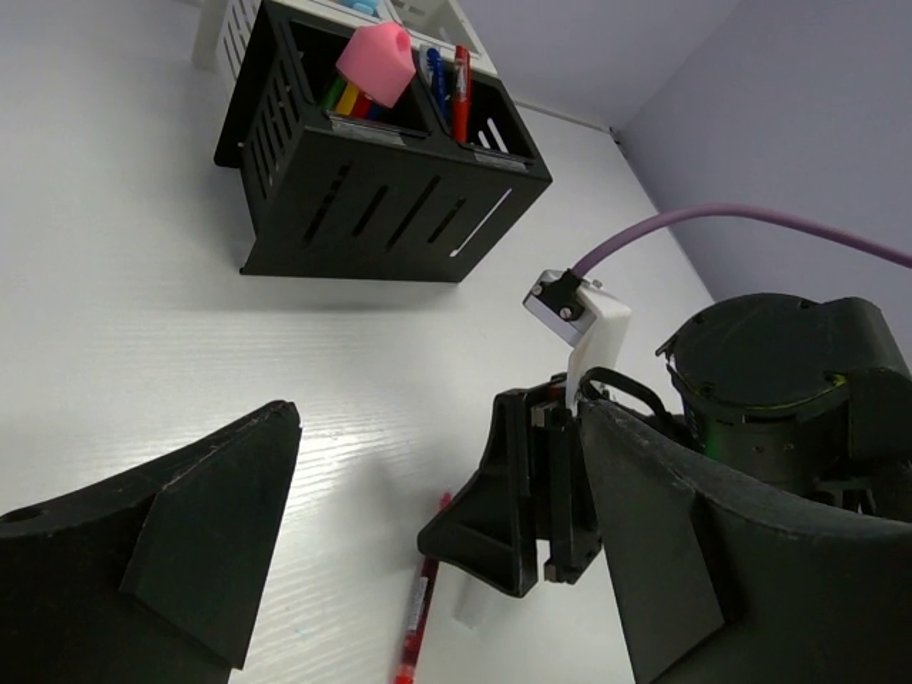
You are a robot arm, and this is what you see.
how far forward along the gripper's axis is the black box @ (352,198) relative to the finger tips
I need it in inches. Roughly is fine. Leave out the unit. 8
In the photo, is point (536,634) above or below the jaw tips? below
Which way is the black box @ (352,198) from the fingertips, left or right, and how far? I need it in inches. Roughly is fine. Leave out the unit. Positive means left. 2
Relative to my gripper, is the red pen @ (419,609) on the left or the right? left
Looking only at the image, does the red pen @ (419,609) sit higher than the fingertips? no
